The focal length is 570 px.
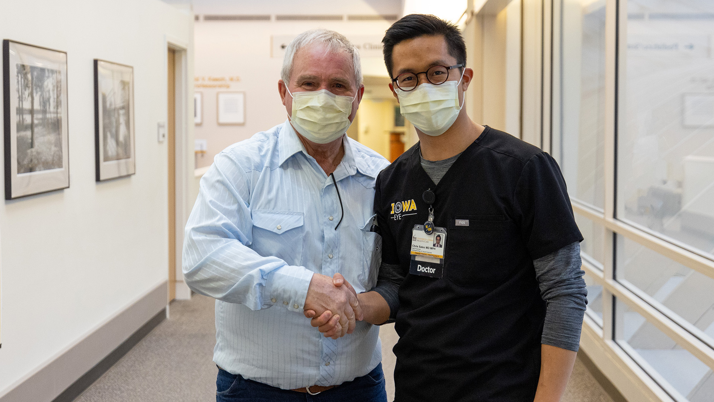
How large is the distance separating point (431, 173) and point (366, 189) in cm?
28

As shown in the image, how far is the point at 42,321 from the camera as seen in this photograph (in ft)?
10.4

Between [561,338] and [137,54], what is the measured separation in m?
4.25

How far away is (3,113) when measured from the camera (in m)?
2.77

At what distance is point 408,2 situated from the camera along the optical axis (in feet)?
26.1

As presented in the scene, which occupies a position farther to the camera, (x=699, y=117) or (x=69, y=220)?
(x=69, y=220)

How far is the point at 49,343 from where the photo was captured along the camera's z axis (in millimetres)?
3244

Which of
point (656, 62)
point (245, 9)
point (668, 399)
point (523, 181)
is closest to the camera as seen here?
point (523, 181)

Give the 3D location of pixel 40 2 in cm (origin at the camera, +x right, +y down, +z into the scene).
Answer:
(-173, -109, 310)

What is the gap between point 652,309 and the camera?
2992 millimetres

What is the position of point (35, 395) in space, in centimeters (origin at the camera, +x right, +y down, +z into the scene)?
(-174, 105, 306)

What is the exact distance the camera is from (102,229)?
3908mm

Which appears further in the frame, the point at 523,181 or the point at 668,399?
the point at 668,399

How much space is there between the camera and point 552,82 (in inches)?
188

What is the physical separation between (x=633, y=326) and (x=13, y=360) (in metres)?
3.45

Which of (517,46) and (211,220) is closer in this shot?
(211,220)

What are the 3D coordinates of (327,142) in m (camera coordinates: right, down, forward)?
(-0.09, -0.18, 1.69)

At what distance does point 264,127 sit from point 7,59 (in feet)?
23.6

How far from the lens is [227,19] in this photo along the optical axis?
32.9ft

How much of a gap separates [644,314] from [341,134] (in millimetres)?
2200

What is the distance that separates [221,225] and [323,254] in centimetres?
30

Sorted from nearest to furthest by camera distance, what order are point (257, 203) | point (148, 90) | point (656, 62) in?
point (257, 203) < point (656, 62) < point (148, 90)

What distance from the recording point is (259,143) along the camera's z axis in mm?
1644
